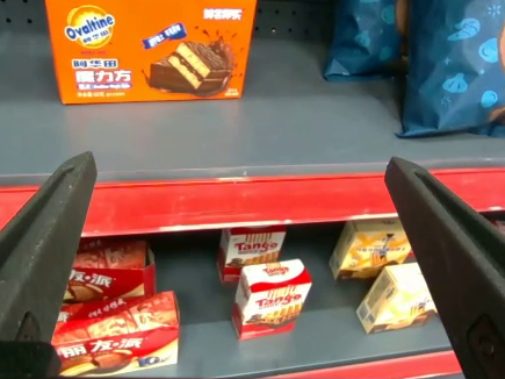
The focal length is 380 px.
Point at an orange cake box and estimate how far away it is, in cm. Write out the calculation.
Location: (152, 37)
Edge pixels: (51, 40), (250, 40)
Apparent span = 250 − 51 = 199 px
True span ≈ 17.2 cm
Depth = focal length × true span ÷ apparent span = 380 × 17.2 ÷ 199 = 32.8 cm
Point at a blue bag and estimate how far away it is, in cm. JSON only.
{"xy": [498, 84], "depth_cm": 32.2}
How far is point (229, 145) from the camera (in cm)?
32.2
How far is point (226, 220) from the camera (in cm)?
31.3
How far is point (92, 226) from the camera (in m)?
0.283
